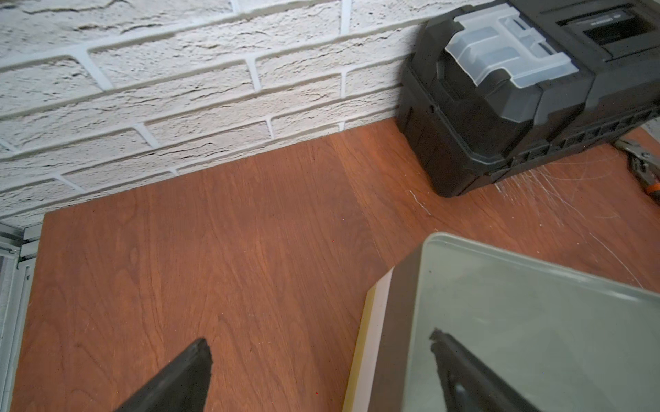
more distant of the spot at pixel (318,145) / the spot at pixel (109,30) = spot at pixel (318,145)
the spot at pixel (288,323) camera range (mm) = 327
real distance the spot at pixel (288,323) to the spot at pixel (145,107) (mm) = 342
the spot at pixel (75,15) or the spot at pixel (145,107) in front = spot at pixel (75,15)
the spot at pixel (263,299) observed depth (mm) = 340
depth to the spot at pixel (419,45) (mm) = 337
